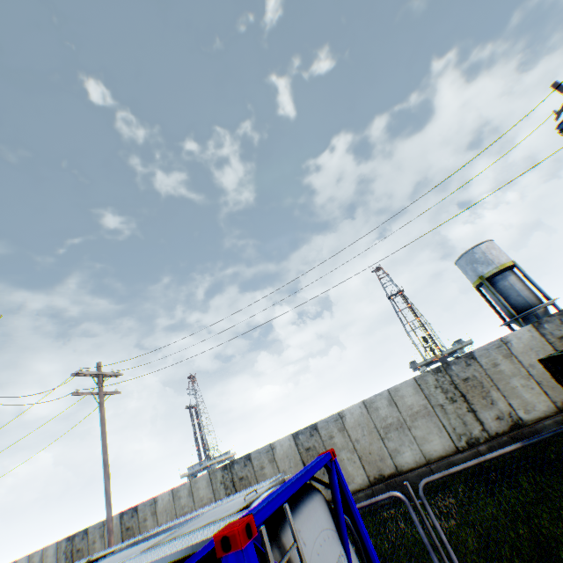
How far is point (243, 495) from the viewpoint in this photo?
3.97 metres

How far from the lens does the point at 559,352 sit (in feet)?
12.3

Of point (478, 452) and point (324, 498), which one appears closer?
point (324, 498)

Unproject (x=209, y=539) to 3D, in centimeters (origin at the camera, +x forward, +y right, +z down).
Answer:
(228, -58, 209)

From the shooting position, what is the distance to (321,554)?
2.88m

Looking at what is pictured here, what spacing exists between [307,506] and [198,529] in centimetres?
124

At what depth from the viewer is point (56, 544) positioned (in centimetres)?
1628

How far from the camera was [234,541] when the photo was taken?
6.50 ft

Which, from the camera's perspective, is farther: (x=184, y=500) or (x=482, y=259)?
(x=482, y=259)

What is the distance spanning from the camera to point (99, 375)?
522 inches

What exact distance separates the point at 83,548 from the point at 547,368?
23.1 metres

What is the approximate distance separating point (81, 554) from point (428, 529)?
20.8m

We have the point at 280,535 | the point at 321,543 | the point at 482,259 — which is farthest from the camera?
the point at 482,259

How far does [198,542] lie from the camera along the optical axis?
2.30 m

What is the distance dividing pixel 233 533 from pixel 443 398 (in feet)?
39.4

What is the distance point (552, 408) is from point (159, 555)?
13361 millimetres

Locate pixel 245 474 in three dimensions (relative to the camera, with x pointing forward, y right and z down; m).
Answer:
(13.43, -1.70, 9.21)

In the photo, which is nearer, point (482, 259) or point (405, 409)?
point (405, 409)

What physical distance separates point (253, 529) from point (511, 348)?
1288 cm

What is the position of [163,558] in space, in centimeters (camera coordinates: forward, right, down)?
(235, -99, 231)

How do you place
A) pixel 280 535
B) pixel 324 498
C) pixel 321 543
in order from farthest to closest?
pixel 324 498, pixel 321 543, pixel 280 535

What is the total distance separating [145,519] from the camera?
14664mm

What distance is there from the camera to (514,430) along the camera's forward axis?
10266 mm
